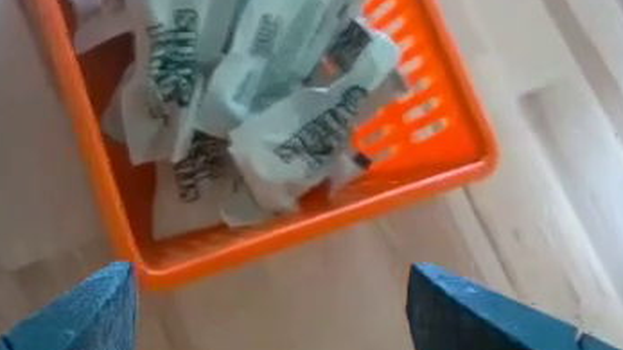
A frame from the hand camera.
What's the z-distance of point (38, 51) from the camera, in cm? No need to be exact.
19cm.
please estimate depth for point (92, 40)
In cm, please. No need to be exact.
18cm.
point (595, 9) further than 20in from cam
No.
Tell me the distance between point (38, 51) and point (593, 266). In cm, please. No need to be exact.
23cm.
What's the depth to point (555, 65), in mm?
283mm.
